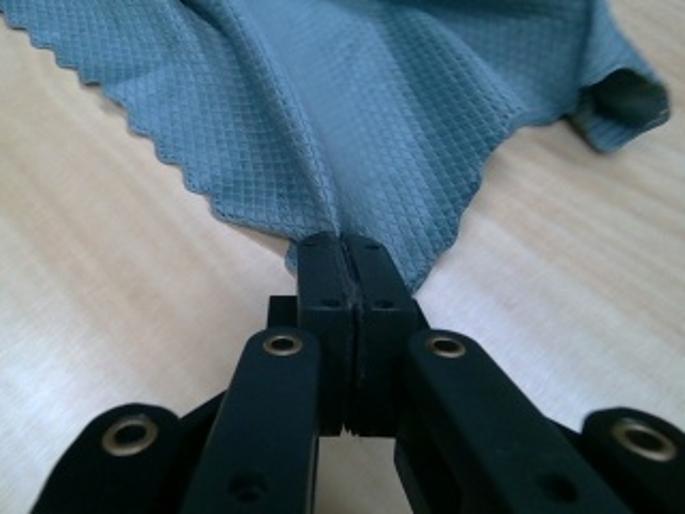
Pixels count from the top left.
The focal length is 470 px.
pixel (90, 142) camera distance - 12.8 centimeters
the cloth at pixel (360, 118) camera distance - 13.1 centimeters
pixel (392, 403) camera distance - 7.8 centimeters
pixel (251, 185) camera distance - 11.2 centimeters
pixel (362, 309) camera distance - 7.9 centimeters
